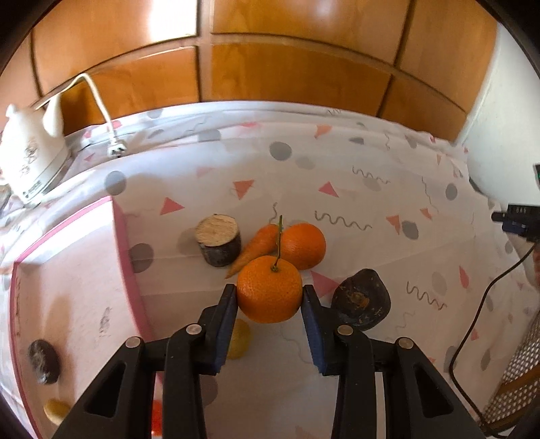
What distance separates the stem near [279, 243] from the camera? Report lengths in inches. Depth: 6.5 in.
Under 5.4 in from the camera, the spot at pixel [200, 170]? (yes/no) no
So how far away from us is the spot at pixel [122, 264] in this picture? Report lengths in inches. Around 5.1 in.
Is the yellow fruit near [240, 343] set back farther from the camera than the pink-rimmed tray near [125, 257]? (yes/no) no
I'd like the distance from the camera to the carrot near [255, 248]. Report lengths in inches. Depth: 6.8 in.
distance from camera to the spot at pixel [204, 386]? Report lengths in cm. Somewhere near 11.3 cm.
